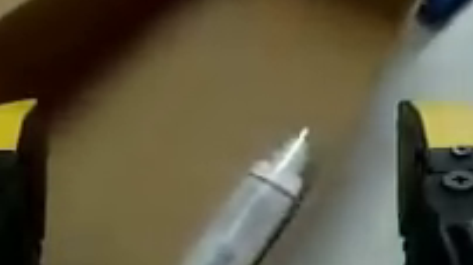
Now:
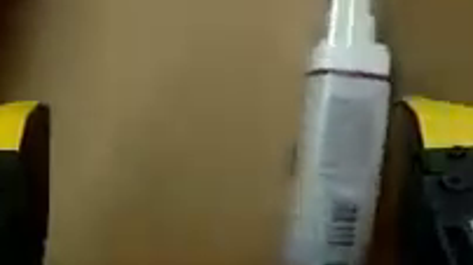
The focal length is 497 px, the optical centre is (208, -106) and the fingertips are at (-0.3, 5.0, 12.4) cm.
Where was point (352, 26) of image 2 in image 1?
[287, 161]
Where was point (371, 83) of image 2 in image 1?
[282, 197]
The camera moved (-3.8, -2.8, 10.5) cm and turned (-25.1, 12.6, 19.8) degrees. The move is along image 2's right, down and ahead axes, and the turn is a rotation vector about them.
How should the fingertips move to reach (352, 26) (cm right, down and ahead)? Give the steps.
Same point in image 1: (287, 161)
Lens distortion: too large to triangulate
Depth ≈ 16.0 cm
Right of the camera ≈ 4.9 cm
Down from the camera ≈ 4.5 cm
From the fingertips = (right, down, depth) − fingertips = (4.9, 4.5, 16.0) − (-0.3, 5.0, 12.4) = (5.2, -0.5, 3.6) cm
Between the fingers? no
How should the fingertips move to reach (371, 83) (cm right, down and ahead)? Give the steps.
Same point in image 1: (282, 197)
Lens distortion: too large to triangulate
Depth ≈ 14.7 cm
Right of the camera ≈ 5.3 cm
Down from the camera ≈ 6.1 cm
From the fingertips = (right, down, depth) − fingertips = (5.3, 6.1, 14.7) − (-0.3, 5.0, 12.4) = (5.6, 1.1, 2.3) cm
Between the fingers? no
